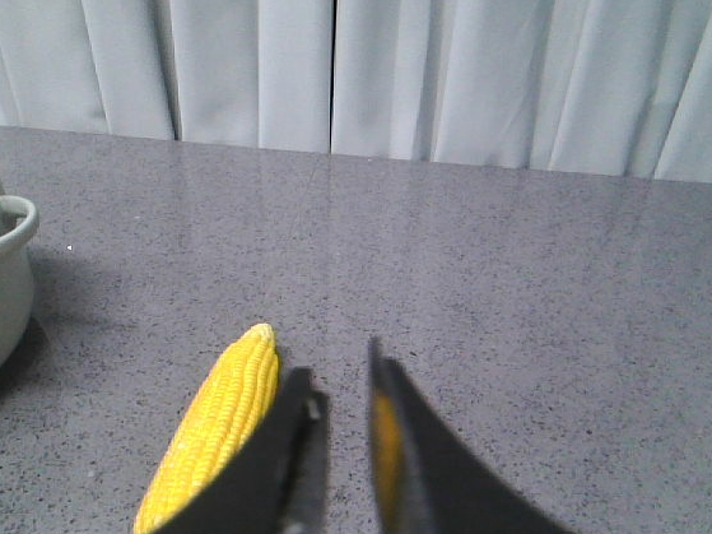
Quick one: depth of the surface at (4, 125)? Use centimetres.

That's 80.3 cm.

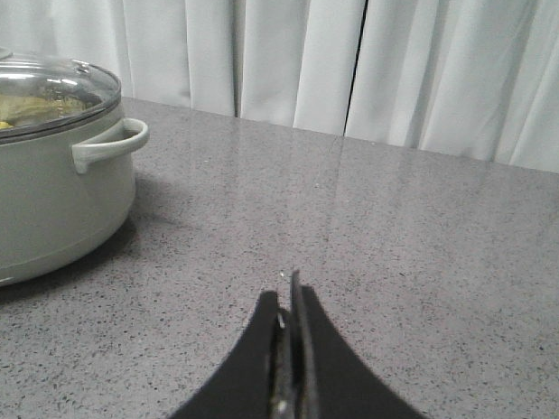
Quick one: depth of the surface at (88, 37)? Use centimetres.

That's 81.5 cm.

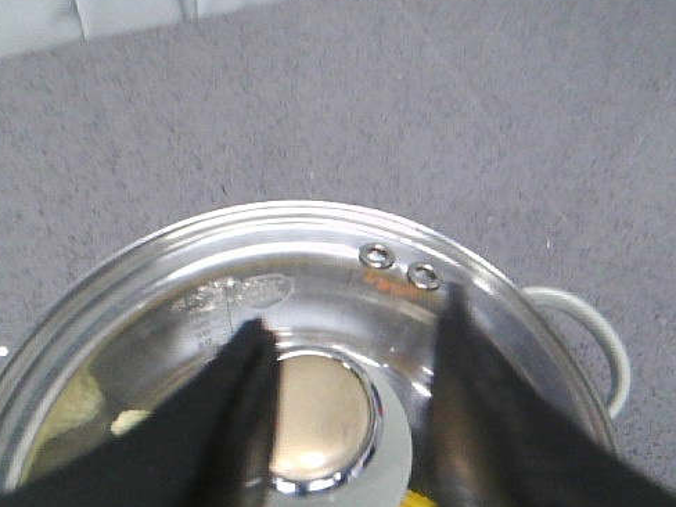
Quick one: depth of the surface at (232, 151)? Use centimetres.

That's 51.4 cm.

